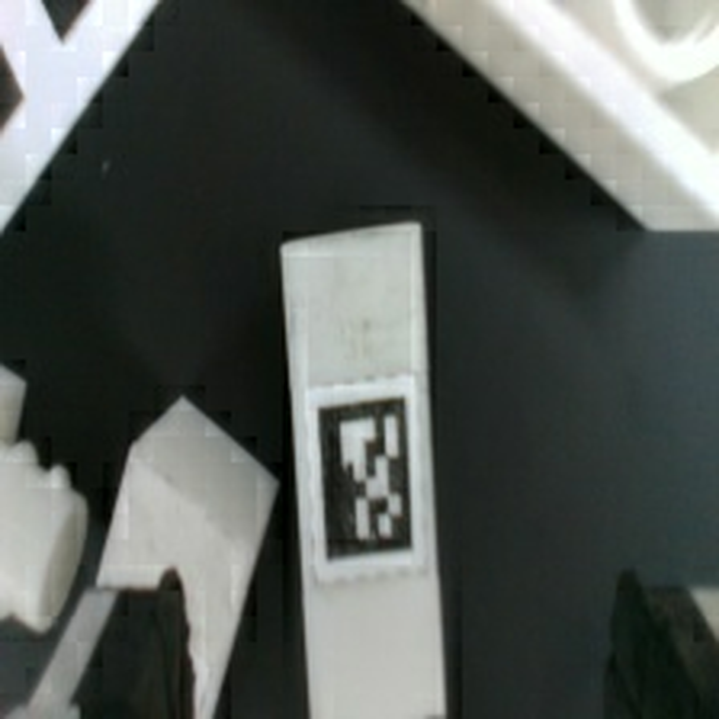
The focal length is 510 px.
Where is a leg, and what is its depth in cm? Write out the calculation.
Pixel: (361, 386)
Edges: (296, 476), (431, 469)
Span in the image = sqrt((431 - 296)**2 + (476 - 469)**2) = 135 px
Physical span ~ 3.0 cm
Distance from the camera = focal length * physical span / span in the image = 510 * 3.0 / 135 = 11.3 cm
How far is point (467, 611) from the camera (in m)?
0.146
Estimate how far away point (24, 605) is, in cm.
12.2
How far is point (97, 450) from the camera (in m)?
0.144
